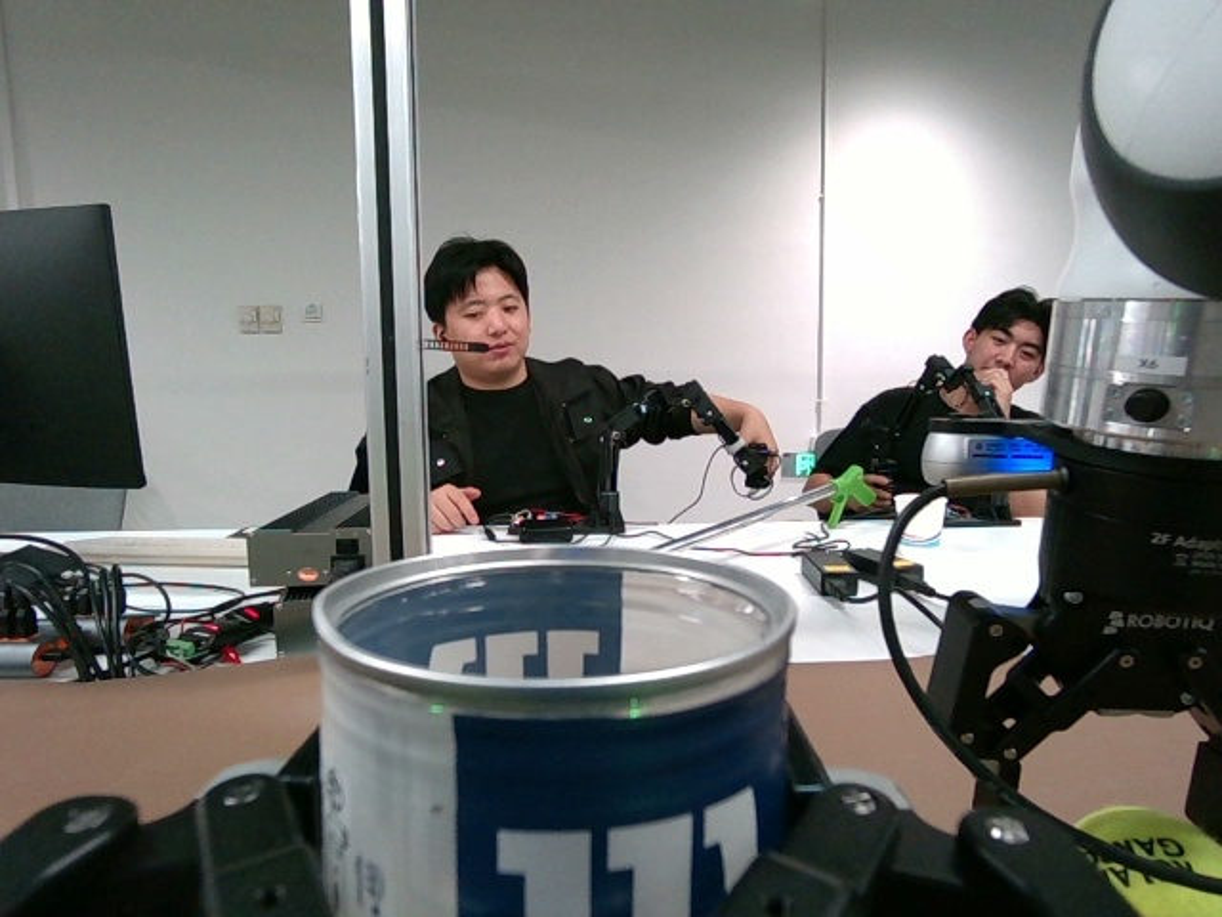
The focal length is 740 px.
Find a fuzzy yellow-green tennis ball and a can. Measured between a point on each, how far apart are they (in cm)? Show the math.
Fuzzy yellow-green tennis ball: pixel (1156, 835), depth ~ 28.0 cm
Can: pixel (554, 726), depth ~ 9.0 cm
Offset in the image plane ~ 24.0 cm
Depth offset = 28.0 - 9.0 = 19.0 cm
Straight-line distance = sqrt(offset in the image plane**2 + depth offset**2) = sqrt(24.0**2 + 19.0**2) = 30.6 cm
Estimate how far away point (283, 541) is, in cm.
68.3
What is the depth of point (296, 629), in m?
0.677
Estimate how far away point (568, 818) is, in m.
0.091
